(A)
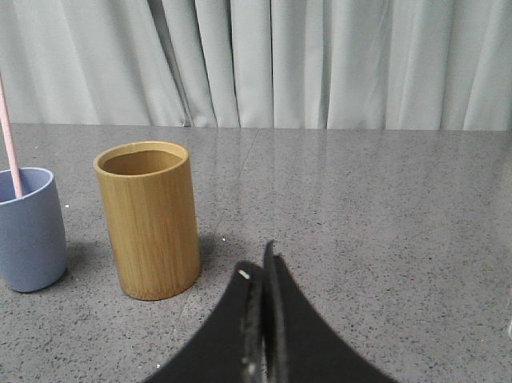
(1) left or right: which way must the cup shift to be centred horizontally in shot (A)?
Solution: right
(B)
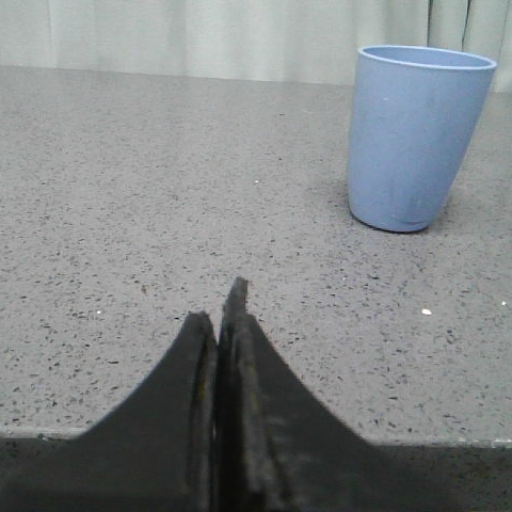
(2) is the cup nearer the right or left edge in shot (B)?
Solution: right
